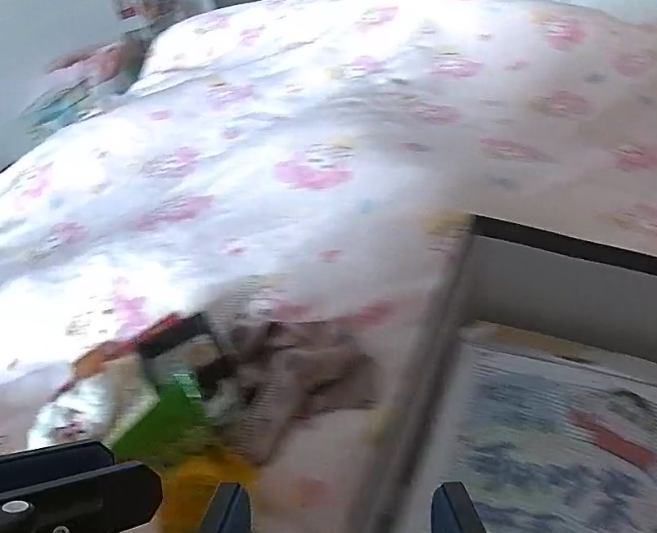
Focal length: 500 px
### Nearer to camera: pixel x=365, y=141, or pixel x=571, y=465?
Pixel x=571, y=465

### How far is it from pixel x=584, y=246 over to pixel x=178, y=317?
Approx. 342 millimeters

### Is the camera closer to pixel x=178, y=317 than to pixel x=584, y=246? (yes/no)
No

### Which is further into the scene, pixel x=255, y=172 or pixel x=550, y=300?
Pixel x=255, y=172

